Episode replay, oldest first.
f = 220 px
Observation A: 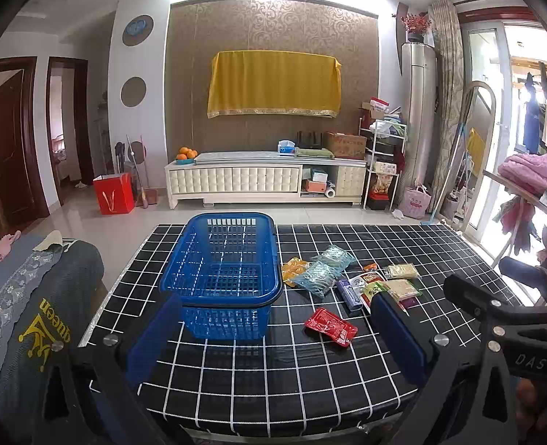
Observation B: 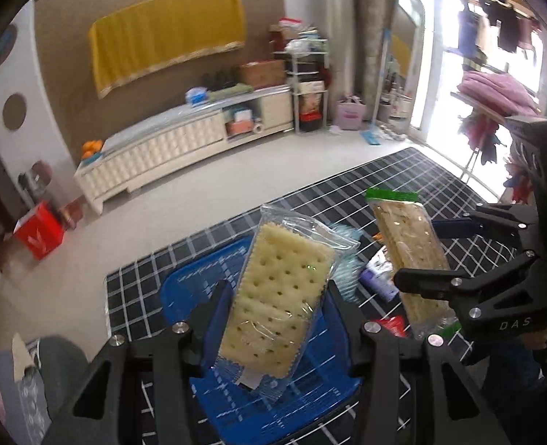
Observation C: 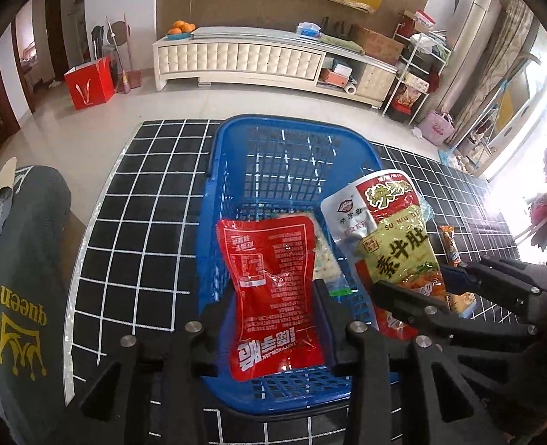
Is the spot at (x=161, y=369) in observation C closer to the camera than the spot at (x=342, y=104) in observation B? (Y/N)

Y

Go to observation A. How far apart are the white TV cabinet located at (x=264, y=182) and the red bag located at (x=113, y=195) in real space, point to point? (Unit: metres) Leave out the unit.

1.33

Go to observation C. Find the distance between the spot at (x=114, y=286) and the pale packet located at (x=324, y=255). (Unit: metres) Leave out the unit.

0.27

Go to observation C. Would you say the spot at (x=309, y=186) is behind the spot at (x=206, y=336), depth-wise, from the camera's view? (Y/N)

Y

